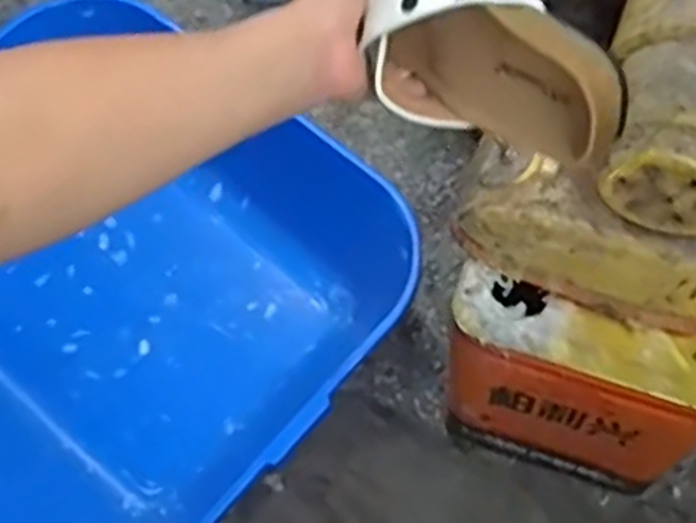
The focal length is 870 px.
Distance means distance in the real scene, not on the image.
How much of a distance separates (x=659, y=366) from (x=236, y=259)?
0.58m

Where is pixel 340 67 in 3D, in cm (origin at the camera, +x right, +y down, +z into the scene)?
(-0.4, -11.2, 50.0)

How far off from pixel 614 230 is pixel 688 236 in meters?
0.05

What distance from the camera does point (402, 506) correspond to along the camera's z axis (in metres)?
0.96

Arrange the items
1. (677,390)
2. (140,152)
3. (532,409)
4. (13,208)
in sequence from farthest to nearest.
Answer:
(532,409)
(677,390)
(140,152)
(13,208)

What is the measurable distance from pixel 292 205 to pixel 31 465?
41.9 cm

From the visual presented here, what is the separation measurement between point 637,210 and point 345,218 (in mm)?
528

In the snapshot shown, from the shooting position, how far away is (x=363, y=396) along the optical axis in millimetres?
1009

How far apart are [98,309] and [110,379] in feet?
0.30

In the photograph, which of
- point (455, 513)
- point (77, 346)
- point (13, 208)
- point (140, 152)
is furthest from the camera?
point (77, 346)

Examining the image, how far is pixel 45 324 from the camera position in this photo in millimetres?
1077

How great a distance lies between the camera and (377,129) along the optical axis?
1.16m

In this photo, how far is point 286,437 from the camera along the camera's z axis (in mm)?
830

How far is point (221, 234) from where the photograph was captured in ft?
3.62

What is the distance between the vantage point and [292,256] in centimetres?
107.7

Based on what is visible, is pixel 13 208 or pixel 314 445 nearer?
pixel 13 208

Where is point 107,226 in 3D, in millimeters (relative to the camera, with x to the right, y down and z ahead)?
(-303, -45, 1122)

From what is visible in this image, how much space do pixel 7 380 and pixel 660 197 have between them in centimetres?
79.7

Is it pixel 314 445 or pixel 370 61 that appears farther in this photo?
pixel 314 445

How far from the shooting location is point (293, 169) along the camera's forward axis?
110.1 cm

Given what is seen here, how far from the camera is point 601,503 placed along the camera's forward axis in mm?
926

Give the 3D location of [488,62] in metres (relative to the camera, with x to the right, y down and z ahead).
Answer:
(0.083, -0.117, 0.502)

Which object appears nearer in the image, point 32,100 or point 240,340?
point 32,100
